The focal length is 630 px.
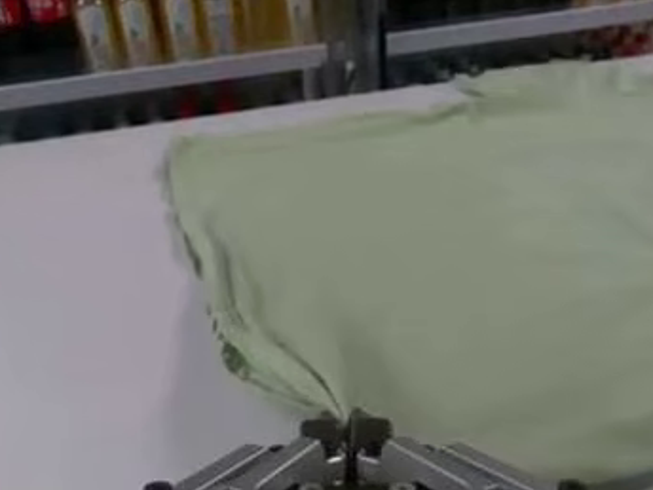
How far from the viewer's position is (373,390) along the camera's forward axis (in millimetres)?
305

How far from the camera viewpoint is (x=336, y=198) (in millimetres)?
483

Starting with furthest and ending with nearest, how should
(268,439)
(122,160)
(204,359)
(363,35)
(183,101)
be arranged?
(183,101), (363,35), (122,160), (204,359), (268,439)

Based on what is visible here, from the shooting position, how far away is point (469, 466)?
18.7cm

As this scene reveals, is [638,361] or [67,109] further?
[67,109]

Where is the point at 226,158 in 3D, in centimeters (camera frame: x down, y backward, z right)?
(-7.6, -55.6, -8.9)

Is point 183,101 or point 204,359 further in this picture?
point 183,101

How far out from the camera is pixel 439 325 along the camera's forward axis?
34.6 centimetres

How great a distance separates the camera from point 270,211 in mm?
471

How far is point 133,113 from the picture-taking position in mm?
1332

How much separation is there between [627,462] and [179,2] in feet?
3.450

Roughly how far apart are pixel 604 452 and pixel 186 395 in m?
0.199

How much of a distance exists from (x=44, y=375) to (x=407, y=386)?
19.7 cm

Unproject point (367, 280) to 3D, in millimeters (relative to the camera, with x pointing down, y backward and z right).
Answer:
(22, -389, 25)

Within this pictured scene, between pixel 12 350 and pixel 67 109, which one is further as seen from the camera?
pixel 67 109

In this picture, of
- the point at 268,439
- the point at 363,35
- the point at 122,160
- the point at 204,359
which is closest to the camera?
the point at 268,439

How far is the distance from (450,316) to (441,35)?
0.989m

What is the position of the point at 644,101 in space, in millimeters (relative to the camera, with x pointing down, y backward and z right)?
(-139, -624, 309)

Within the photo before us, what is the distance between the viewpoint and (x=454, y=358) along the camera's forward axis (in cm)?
32.2

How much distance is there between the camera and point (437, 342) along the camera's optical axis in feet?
1.094

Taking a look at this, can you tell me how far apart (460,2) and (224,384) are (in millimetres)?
1112

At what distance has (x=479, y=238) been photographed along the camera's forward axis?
0.421 meters

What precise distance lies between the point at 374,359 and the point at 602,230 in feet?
0.640
